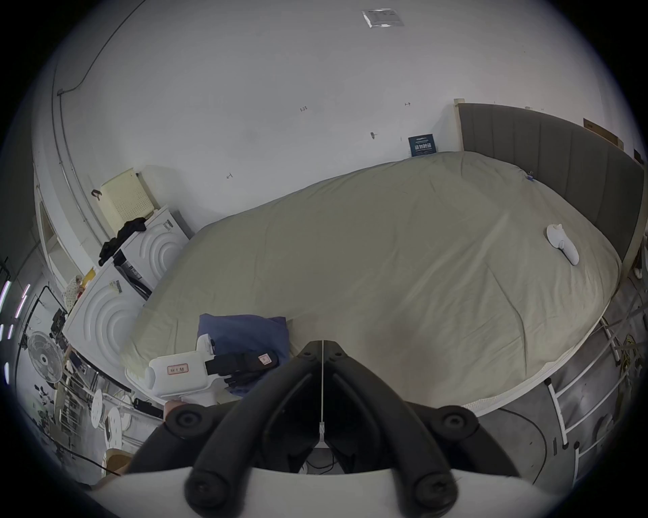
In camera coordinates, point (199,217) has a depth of 54.3 inches.
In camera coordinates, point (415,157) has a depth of 38.0 inches.
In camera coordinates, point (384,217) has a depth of 22.5 inches.
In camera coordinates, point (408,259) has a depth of 16.3 inches.
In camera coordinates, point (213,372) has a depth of 9.1 inches.
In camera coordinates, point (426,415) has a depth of 1.9 inches.
